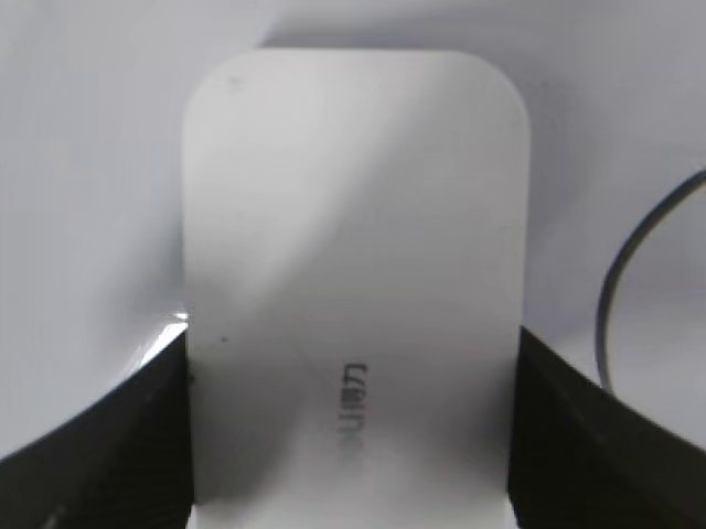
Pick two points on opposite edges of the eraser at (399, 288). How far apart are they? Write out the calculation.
True size ≈ 6.2 cm
Opposite edges: (185, 288), (523, 288)
Size in pixels = 523 - 185 = 338 px
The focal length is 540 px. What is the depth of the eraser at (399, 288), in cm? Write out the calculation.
Depth = focal length * true size / size in pixels = 540 * 6.2 / 338 = 9.9 cm
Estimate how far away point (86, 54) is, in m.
0.130
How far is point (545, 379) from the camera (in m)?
0.092
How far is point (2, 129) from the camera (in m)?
0.132
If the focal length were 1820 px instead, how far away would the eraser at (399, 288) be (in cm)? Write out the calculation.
Depth = focal length * true size / size in pixels = 1820 * 6.2 / 338 = 33.4 cm
